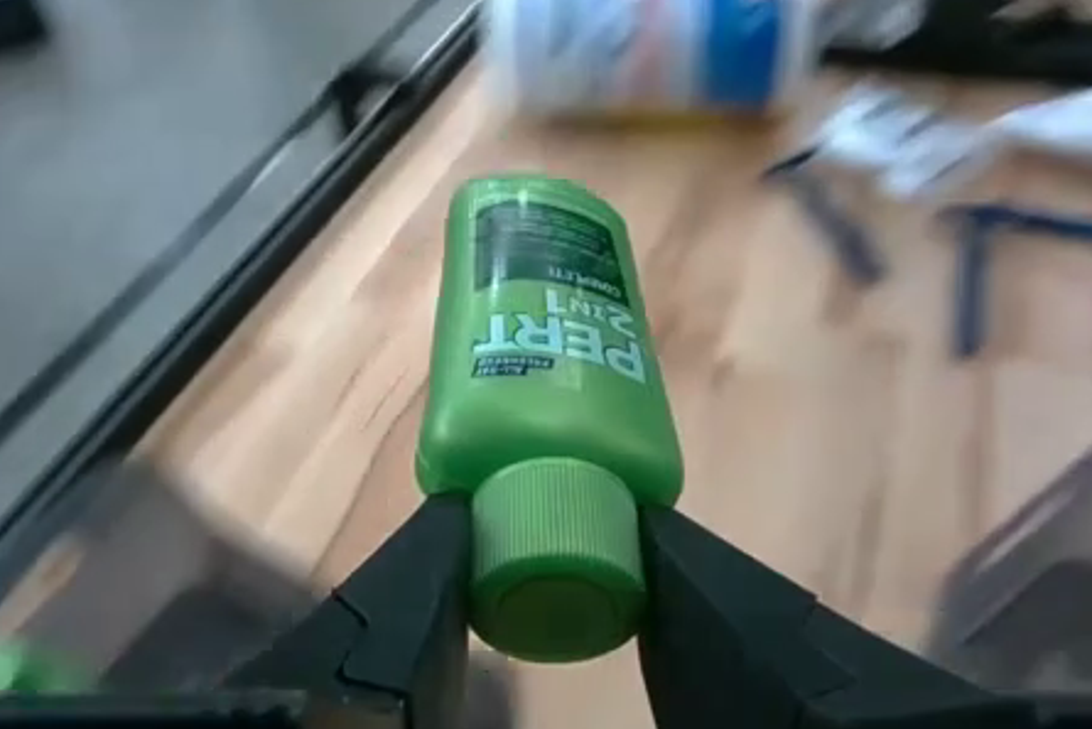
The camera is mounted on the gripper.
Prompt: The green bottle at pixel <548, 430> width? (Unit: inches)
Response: 1.4 in

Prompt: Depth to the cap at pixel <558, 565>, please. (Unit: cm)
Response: 9.1 cm

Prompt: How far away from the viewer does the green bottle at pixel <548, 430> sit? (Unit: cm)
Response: 10.3 cm

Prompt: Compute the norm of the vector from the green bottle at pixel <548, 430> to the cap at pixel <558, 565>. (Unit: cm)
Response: 1.9 cm

